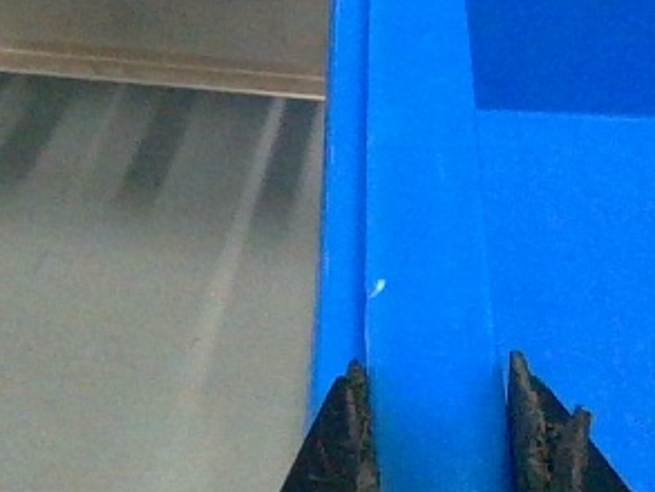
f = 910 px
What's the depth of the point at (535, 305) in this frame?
280mm
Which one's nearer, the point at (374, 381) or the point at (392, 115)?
The point at (374, 381)
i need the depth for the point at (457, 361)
97mm
